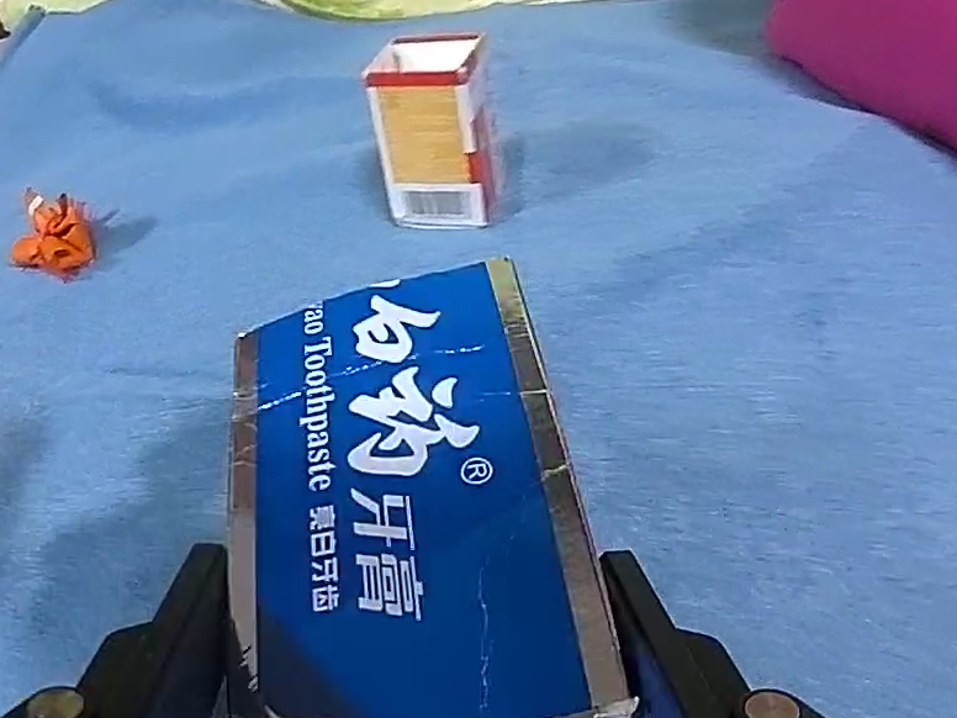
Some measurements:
Prompt: If the crumpled orange wrapper were pushed sideways toward the image's nearest edge, would it go left or right?
Response: left

Prompt: Turn this picture through a full turn: is the crumpled orange wrapper then on the left or right of it?
Response: left

